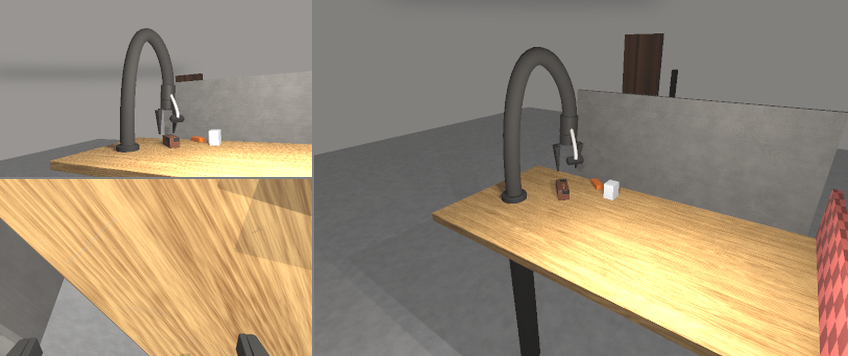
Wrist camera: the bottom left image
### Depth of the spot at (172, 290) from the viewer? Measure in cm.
Around 12.2 centimetres.

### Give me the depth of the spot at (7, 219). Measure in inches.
Around 3.9 inches.

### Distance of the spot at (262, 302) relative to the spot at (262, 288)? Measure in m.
Around 0.009 metres.

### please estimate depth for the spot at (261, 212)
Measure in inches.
Around 3.9 inches.

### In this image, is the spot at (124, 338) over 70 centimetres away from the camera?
Yes.

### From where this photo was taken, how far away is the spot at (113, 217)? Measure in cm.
Around 9.9 centimetres.

